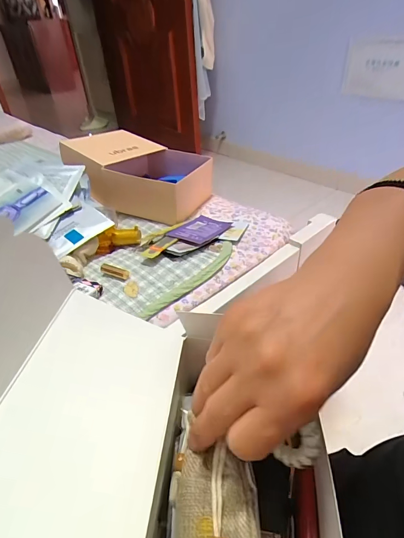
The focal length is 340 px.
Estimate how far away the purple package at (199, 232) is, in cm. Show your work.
Edge pixels: (167, 235), (231, 223)
Real span ≈ 10.4 cm
Span in the image = √((231 − 167)² + (235 − 223)²) = 65 px
Distance = focal length × real span / span in the image = 340 × 10.4 / 65 = 54.4 cm
